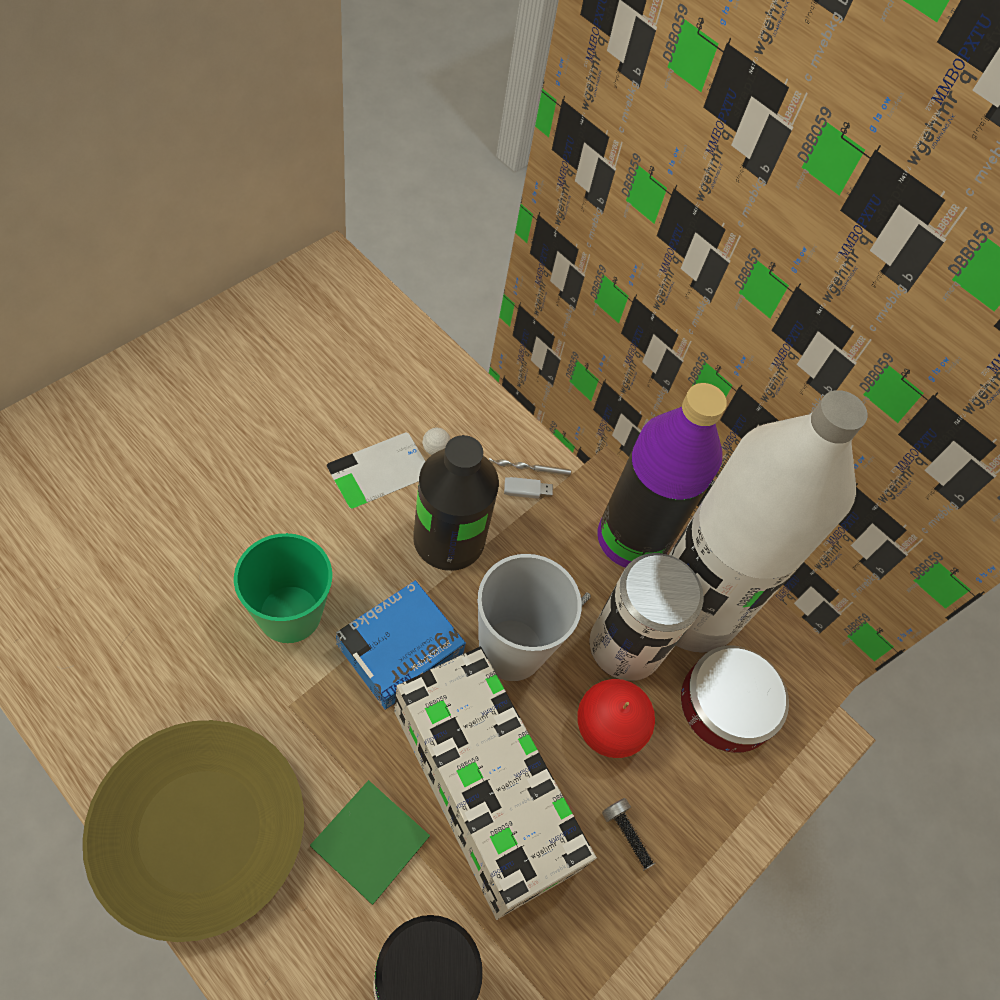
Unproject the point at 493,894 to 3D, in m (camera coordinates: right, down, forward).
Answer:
(-0.005, 0.284, 0.681)

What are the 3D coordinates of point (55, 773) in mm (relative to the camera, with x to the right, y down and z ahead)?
(-339, 209, 723)

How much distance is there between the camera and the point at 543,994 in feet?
2.26

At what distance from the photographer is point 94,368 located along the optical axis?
90.8 centimetres

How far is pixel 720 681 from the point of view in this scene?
79.0 centimetres

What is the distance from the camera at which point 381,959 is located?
0.58 m

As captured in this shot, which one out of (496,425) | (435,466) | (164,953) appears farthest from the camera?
(164,953)

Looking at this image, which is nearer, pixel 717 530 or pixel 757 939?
pixel 717 530

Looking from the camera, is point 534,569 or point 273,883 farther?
point 534,569

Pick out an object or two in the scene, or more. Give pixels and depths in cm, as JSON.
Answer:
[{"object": "plate", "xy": [193, 831], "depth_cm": 71.1}, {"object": "plug", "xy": [527, 488], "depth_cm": 89.1}]

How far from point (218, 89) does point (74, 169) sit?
0.14 meters

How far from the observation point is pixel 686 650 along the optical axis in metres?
0.84

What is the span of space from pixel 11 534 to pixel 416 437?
0.36 meters

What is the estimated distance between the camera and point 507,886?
0.66 m

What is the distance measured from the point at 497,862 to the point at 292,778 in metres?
0.17

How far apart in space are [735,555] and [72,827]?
108.8cm

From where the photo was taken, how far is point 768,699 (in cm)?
78.7

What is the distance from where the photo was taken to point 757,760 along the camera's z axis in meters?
0.80
